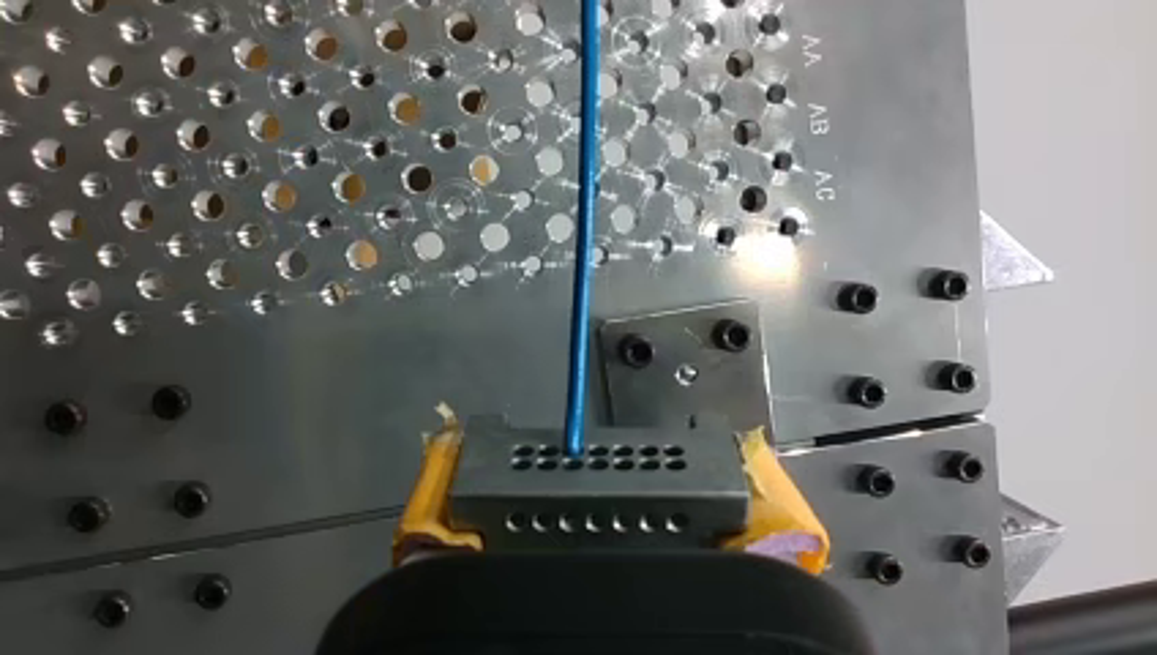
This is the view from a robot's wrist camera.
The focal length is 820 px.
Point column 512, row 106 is 0.0 centimeters above the table.
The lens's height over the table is 25.1 centimeters.
